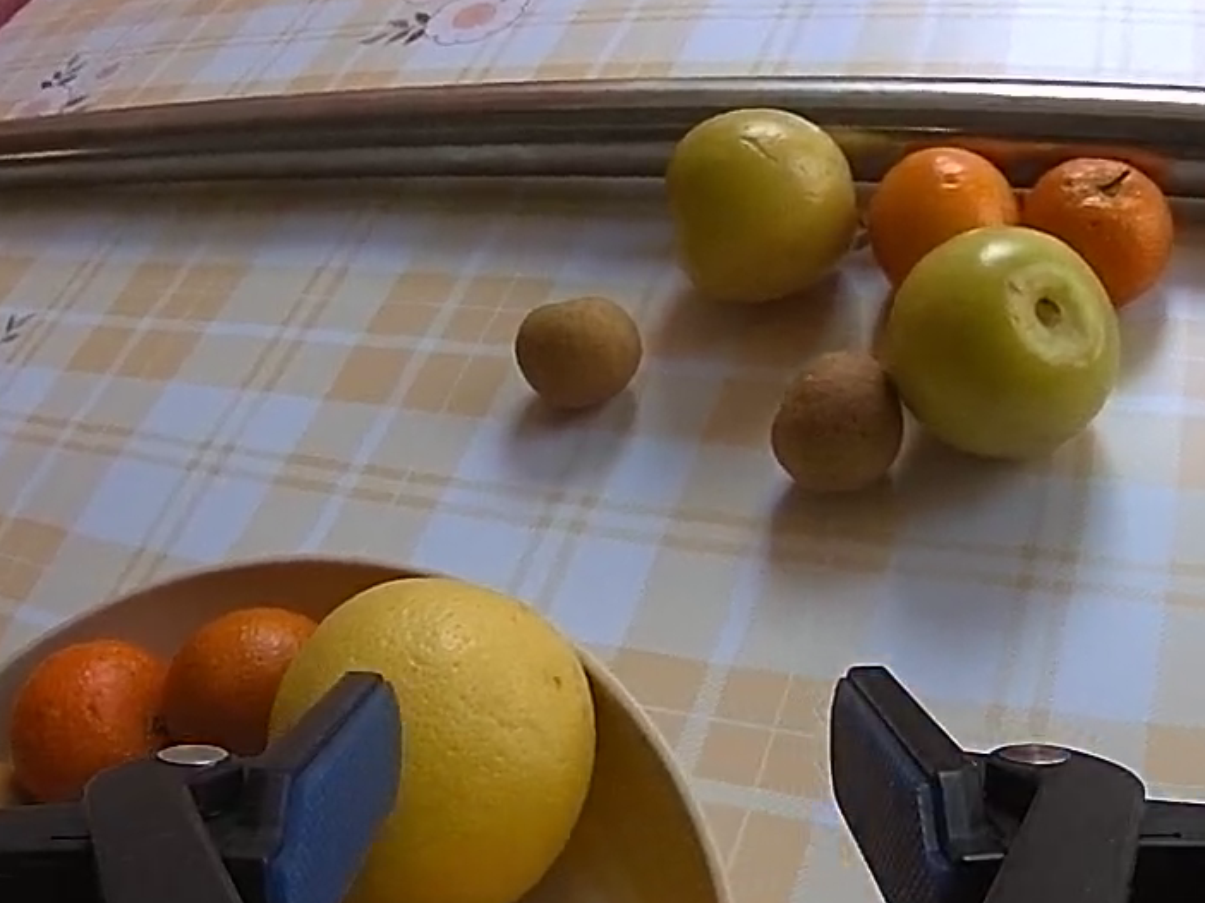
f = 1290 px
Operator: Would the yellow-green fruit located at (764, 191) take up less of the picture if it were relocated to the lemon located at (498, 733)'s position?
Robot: no
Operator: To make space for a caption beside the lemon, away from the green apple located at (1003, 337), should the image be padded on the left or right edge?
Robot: left
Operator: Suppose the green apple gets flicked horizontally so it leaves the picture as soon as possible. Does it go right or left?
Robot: right
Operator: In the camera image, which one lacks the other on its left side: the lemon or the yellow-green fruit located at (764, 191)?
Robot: the lemon
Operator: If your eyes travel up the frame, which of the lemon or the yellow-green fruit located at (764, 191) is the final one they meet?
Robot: the yellow-green fruit
